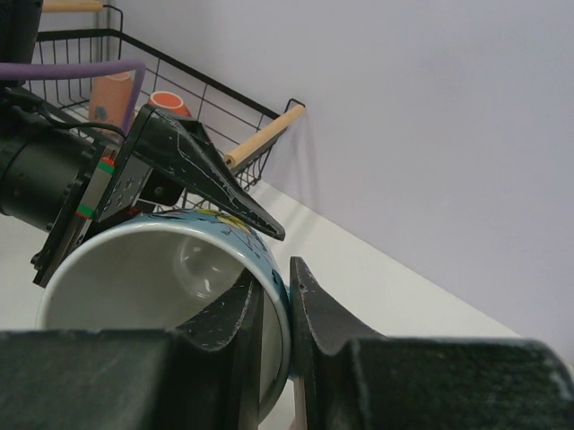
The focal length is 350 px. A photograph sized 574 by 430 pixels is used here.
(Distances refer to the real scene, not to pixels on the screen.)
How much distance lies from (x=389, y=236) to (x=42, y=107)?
23.89 inches

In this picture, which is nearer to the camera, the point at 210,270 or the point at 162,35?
the point at 210,270

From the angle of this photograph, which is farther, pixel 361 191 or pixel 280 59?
pixel 361 191

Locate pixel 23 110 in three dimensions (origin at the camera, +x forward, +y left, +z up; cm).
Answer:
(19.1, 14.5, 5.9)

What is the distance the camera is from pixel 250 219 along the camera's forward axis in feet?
0.562

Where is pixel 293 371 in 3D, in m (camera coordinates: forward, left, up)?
(0.118, -0.002, -0.052)

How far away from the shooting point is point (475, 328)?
639 millimetres

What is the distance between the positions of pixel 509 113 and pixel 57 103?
32.14 inches

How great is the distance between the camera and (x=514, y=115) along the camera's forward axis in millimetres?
507

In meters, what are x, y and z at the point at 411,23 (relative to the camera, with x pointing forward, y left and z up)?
(0.509, -0.182, 0.285)

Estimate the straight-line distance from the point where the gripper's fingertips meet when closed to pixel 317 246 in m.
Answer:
0.518

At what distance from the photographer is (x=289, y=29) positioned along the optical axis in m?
0.588

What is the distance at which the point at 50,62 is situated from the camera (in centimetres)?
64.3

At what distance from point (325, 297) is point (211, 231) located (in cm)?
4.1

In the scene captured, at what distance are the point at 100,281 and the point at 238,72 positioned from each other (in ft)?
2.025

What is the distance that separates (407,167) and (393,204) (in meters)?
0.079

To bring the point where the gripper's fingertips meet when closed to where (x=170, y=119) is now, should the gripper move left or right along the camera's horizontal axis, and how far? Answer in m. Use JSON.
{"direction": "left", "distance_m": 0.049}

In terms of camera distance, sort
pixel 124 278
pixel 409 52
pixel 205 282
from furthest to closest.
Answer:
pixel 409 52
pixel 205 282
pixel 124 278

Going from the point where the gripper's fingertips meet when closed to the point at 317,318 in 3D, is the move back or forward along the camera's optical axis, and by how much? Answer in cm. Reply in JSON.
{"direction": "back", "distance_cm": 6.5}

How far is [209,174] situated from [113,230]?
0.064 meters

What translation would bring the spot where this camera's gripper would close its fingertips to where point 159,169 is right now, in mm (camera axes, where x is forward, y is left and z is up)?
(13, 55, 42)

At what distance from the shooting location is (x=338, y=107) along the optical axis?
2.021ft

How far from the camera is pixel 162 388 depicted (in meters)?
0.032

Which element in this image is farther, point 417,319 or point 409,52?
point 417,319

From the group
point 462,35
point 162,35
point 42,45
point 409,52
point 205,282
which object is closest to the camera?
point 205,282

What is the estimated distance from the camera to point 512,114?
1.665 feet

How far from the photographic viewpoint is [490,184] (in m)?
0.565
